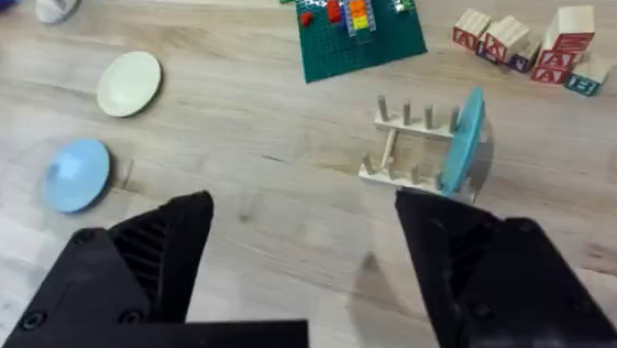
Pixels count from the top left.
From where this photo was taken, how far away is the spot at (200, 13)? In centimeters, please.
Around 63.7 cm.
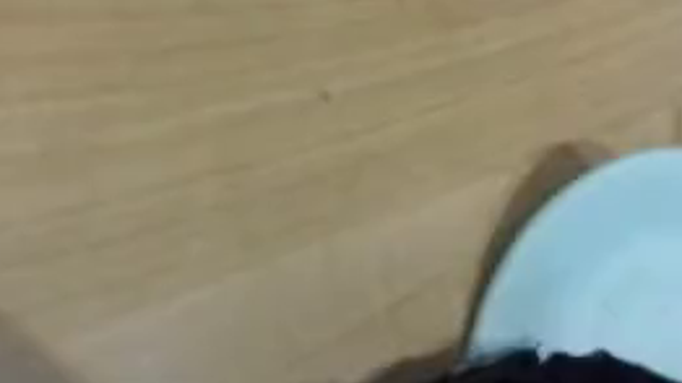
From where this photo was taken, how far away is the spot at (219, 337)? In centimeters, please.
Around 14.8 cm.
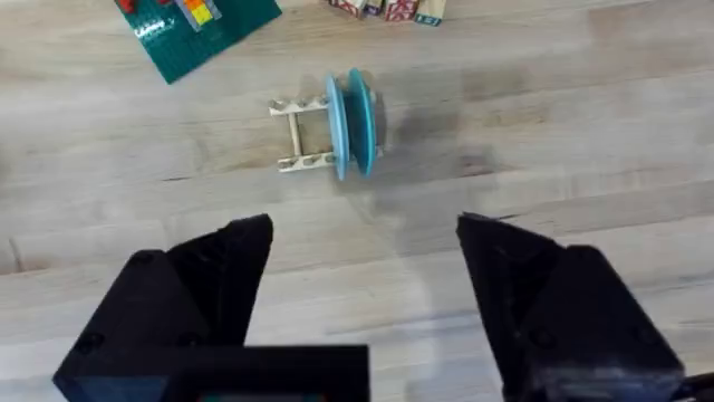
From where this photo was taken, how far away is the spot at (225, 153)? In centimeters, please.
Around 49.8 cm.
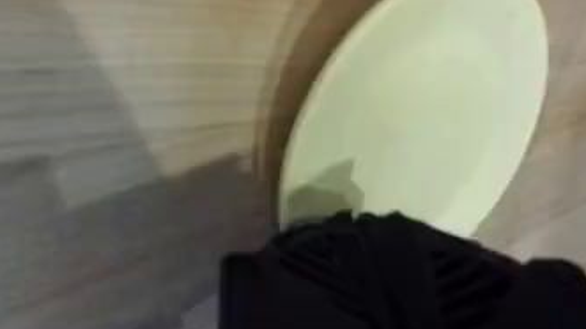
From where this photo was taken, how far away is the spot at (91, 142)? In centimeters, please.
Around 13.8 cm.
